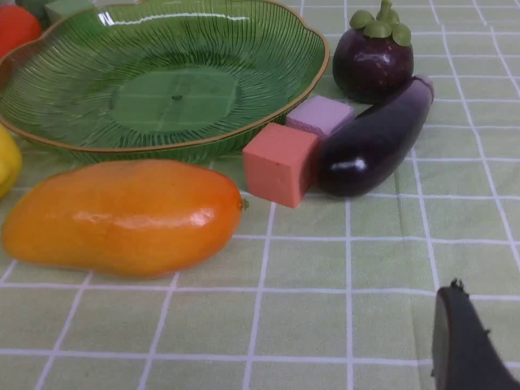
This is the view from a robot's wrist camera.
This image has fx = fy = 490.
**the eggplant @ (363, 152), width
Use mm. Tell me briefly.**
Best guess: 41mm.

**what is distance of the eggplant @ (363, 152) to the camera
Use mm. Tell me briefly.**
Estimated at 289mm.

